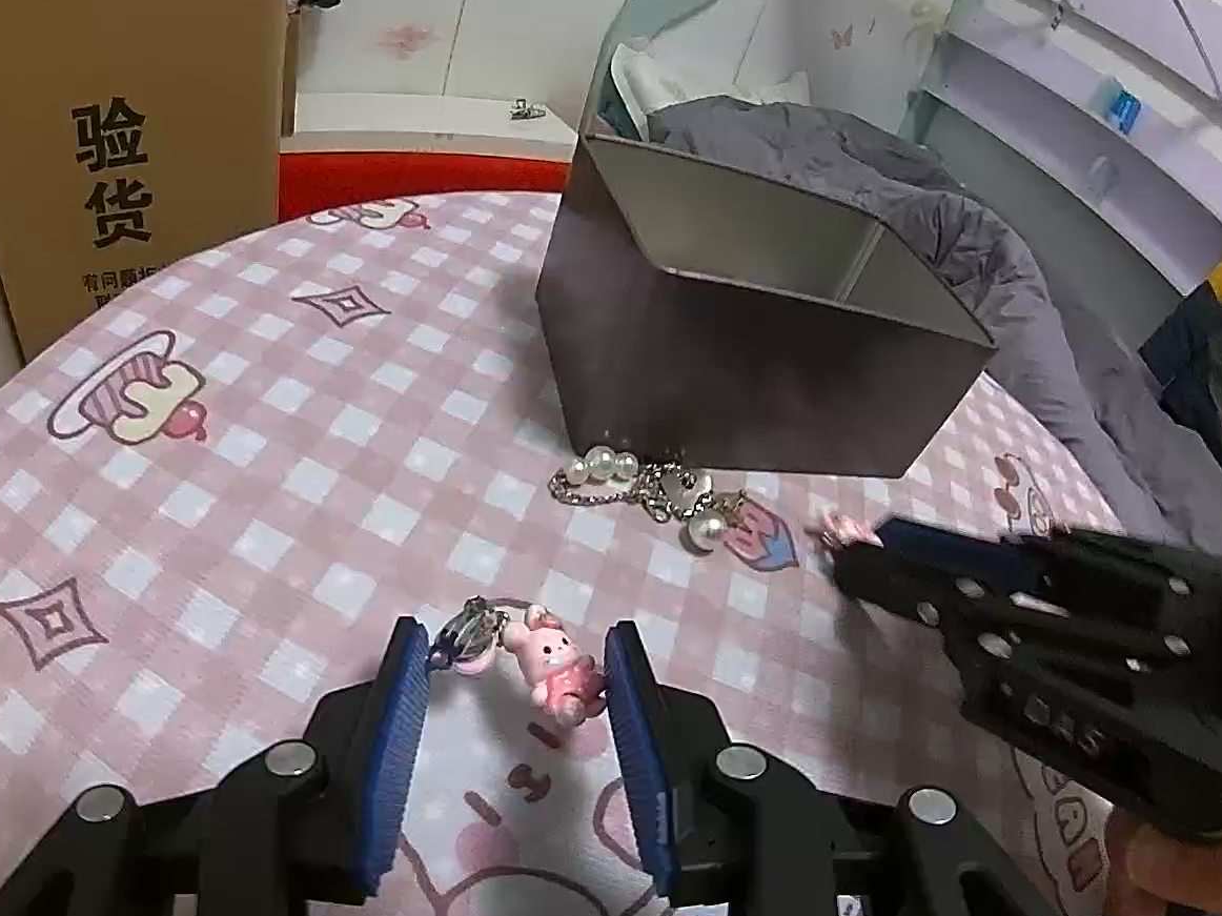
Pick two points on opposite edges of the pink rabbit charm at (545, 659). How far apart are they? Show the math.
Real span ≈ 2.5 cm
Opposite edges: (516, 623), (593, 716)
Apparent span = √((593 − 516)² + (716 − 623)²) = 121 px
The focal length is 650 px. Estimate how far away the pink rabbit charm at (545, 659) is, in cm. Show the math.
Depth = focal length × real span ÷ apparent span = 650 × 2.5 ÷ 121 = 13.4 cm
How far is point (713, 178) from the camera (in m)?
0.22
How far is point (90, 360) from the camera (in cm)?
17.6
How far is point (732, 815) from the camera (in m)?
0.07
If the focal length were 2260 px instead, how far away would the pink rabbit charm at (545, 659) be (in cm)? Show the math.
Depth = focal length × real span ÷ apparent span = 2260 × 2.5 ÷ 121 = 46.7 cm
